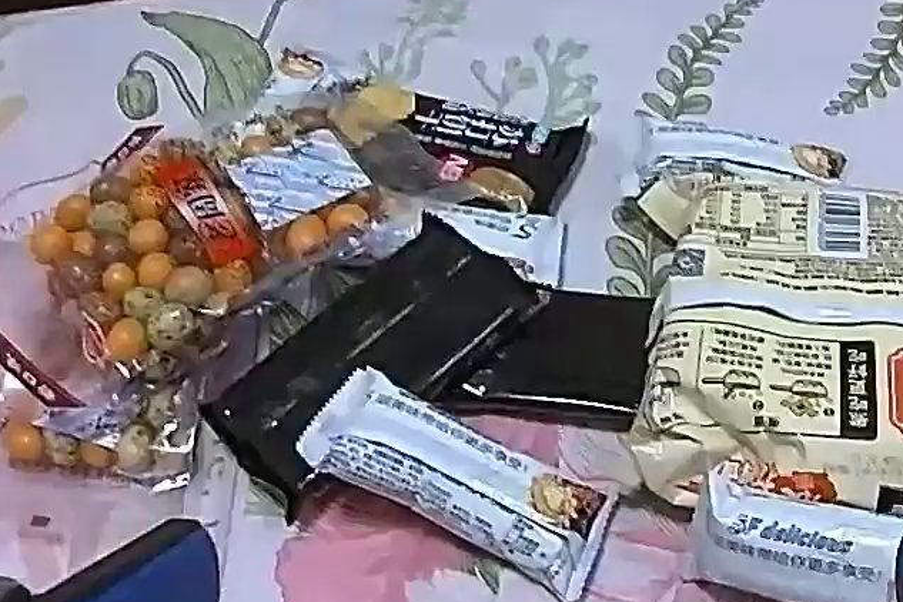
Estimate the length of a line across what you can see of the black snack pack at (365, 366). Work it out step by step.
Actual span ~ 12.0 cm
Edges: (245, 465), (497, 258)
Span in pixels = sqrt((497 - 245)**2 + (465 - 258)**2) = 326 px
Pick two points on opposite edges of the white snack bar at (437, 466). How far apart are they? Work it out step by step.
Actual span ~ 10.3 cm
Edges: (325, 405), (600, 554)
Span in pixels = sqrt((600 - 325)**2 + (554 - 405)**2) = 313 px
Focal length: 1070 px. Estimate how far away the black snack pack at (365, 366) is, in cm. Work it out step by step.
Distance = focal length * actual span / span in pixels = 1070 * 12.0 / 326 = 39.4 cm
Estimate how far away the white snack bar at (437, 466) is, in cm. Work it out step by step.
Distance = focal length * actual span / span in pixels = 1070 * 10.3 / 313 = 35.2 cm
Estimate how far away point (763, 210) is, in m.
0.395
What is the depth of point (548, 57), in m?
0.523
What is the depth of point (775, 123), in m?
0.489
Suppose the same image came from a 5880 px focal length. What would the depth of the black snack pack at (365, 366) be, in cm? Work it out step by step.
Distance = focal length * actual span / span in pixels = 5880 * 12.0 / 326 = 216.4 cm
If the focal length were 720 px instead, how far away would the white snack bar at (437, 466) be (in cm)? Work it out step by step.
Distance = focal length * actual span / span in pixels = 720 * 10.3 / 313 = 23.7 cm
